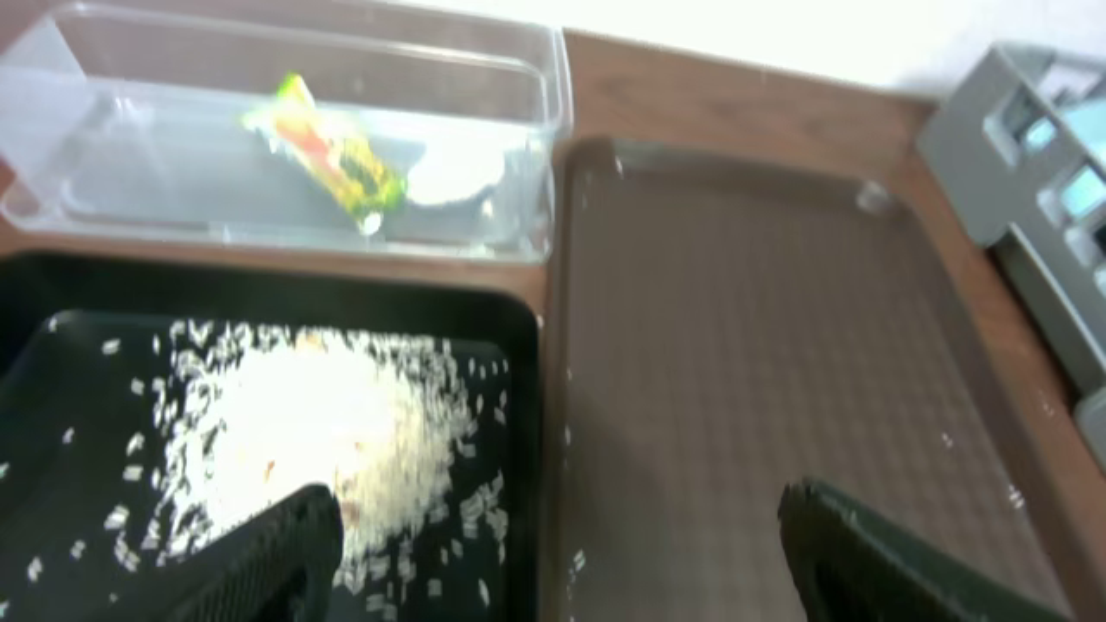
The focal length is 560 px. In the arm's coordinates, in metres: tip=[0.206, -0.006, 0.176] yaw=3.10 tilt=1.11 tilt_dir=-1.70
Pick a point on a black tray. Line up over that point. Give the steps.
Black tray: at (97, 294)
Spot straight below the gripper: below the image
Gap right in the image ≈ -0.214 m
Gap up in the image ≈ 0.152 m
Image right, in the arm's axes = (cos(yaw), sin(yaw)) = (cos(3.10), sin(3.10)) = (-0.999, 0.042)
Image up, in the arm's axes = (-sin(yaw), cos(yaw)) = (-0.042, -0.999)
Move = gap right × image right + gap up × image up = -0.214 × (-0.999, 0.042) + 0.152 × (-0.042, -0.999) = (0.207, -0.161) m
Target = tip + move = (0.206, -0.006) + (0.207, -0.161) = (0.413, -0.167) m
Length of the move = √(0.207² + (-0.161)²) = 0.262 m
Lined up before moving (within 0.02 m)? 0.262 ≥ 0.02, so no
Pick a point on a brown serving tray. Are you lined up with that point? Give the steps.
Brown serving tray: at (766, 355)
Spot straight below the gripper: below the image
Gap right in the image ≈ 0.170 m
Gap up in the image ≈ 0.164 m
Image right, in the arm's axes = (cos(yaw), sin(yaw)) = (cos(3.10), sin(3.10)) = (-0.999, 0.042)
Image up, in the arm's axes = (-sin(yaw), cos(yaw)) = (-0.042, -0.999)
Move = gap right × image right + gap up × image up = 0.170 × (-0.999, 0.042) + 0.164 × (-0.042, -0.999) = (-0.177, -0.157) m
Target = tip + move = (0.206, -0.006) + (-0.177, -0.157) = (0.029, -0.163) m
Length of the move = √((-0.177)² + (-0.157)²) = 0.237 m
Lined up (within 0.02 m)? 0.237 ≥ 0.02, so no
